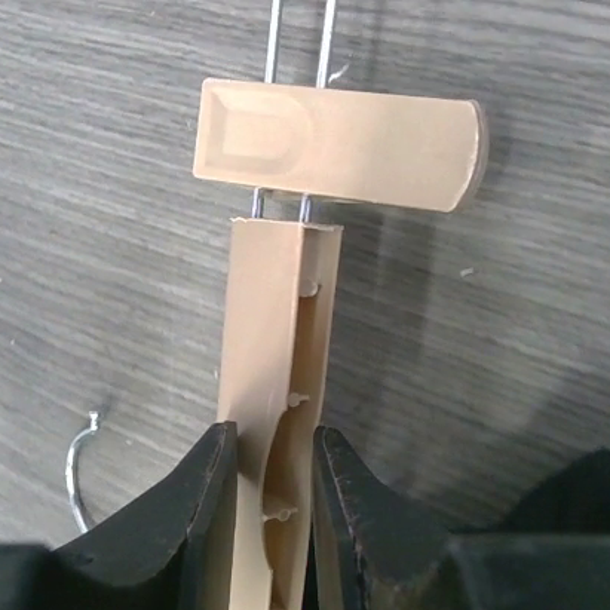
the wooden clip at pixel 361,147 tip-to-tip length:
5.6 cm
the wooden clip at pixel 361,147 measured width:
2.0 cm
